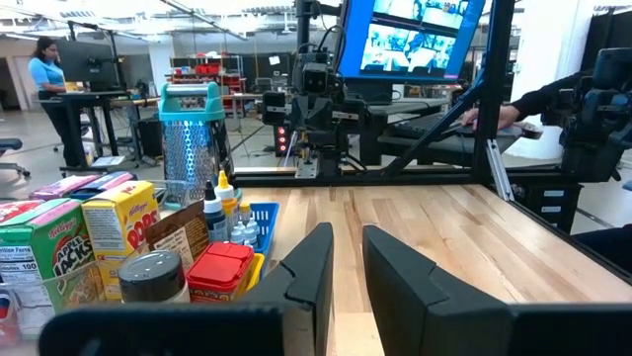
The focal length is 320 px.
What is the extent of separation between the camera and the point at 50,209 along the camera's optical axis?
1.002 ft

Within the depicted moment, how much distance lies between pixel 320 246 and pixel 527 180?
0.646m

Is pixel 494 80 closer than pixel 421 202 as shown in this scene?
No

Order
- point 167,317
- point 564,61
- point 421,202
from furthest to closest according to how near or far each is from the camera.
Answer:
point 564,61, point 421,202, point 167,317

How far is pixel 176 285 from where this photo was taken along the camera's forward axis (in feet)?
0.764

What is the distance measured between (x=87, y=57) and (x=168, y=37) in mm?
904

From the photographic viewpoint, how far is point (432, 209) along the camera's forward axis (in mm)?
457

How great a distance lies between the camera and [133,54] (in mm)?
3510

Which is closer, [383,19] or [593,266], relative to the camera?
[593,266]

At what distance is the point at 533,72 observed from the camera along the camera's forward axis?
2.518 meters

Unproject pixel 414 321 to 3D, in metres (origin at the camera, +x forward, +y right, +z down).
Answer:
(0.064, 0.019, 0.028)

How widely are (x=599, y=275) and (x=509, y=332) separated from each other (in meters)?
0.399

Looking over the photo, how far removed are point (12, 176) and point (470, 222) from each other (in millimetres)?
3471

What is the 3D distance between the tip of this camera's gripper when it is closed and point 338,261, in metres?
0.253

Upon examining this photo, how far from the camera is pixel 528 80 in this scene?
257.5 centimetres

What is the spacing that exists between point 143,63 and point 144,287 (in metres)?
4.035

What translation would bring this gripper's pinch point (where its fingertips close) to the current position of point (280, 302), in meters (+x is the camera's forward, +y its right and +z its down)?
(-0.051, -0.017, 0.003)

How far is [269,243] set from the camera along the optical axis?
373mm

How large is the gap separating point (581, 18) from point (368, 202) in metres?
2.674

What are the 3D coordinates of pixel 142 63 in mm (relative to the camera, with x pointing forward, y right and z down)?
(3540, -1966, -1307)

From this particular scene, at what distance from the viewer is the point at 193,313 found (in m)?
0.035

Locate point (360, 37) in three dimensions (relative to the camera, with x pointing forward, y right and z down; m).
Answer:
(0.564, 0.075, -0.254)

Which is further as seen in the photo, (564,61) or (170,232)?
(564,61)

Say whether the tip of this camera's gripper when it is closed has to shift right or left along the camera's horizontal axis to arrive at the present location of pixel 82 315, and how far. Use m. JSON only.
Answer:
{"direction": "left", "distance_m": 0.036}

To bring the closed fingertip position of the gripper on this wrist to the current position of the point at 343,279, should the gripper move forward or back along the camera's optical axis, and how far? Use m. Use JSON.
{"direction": "forward", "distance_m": 0.217}

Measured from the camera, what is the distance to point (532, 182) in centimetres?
59.8

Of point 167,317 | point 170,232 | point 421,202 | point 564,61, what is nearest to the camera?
point 167,317
